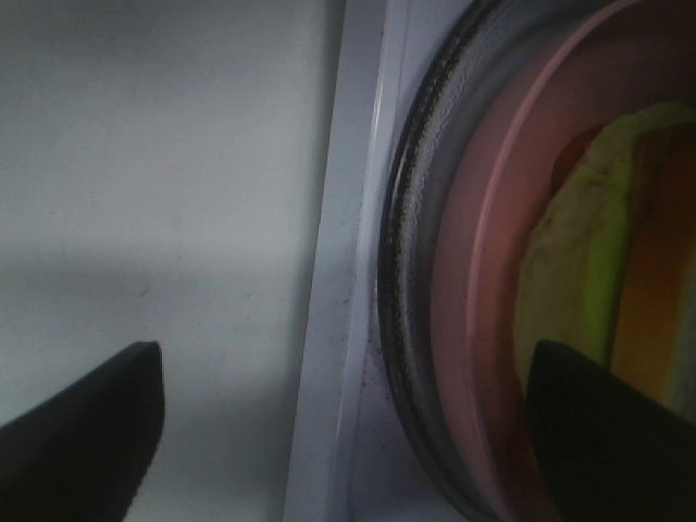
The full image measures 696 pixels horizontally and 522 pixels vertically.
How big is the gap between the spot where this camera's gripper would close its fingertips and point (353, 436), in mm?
69

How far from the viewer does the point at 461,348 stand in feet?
0.496

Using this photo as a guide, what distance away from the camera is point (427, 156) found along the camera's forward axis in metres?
0.171

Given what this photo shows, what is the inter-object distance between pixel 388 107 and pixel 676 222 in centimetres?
10.2

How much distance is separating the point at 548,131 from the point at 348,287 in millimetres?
89

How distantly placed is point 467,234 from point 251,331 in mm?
101

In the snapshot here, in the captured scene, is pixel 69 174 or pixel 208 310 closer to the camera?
pixel 69 174

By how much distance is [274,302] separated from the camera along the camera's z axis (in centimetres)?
21.5

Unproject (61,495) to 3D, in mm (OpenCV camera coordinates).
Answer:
(-41, 37, 79)

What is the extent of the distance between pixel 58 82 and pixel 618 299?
196 mm

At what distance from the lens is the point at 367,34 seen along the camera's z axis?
17.9 centimetres

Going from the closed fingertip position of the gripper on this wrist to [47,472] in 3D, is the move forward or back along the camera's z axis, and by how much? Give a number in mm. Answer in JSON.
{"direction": "back", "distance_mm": 46}

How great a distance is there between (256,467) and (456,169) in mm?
142

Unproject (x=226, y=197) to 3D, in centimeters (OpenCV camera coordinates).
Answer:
(-4.4, -1.6, 20.0)

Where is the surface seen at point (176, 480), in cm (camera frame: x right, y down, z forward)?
(-6.3, 8.9, 20.4)

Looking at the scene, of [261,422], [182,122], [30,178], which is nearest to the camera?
[30,178]

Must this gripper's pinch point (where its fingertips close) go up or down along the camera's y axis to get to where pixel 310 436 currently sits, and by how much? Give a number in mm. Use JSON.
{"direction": "down", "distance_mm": 37}

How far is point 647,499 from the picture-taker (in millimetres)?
80

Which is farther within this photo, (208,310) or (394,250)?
(208,310)

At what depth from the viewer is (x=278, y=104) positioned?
0.675 feet

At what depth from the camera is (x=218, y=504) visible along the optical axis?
21.3 centimetres

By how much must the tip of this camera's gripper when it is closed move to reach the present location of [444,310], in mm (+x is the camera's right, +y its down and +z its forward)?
(28, -11, 38)

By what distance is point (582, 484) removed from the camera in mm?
99

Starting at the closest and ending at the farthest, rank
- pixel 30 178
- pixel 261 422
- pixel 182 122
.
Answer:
pixel 30 178
pixel 182 122
pixel 261 422

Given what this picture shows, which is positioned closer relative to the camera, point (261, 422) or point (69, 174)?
point (69, 174)

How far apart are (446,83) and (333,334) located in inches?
3.50

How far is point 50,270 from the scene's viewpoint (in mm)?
174
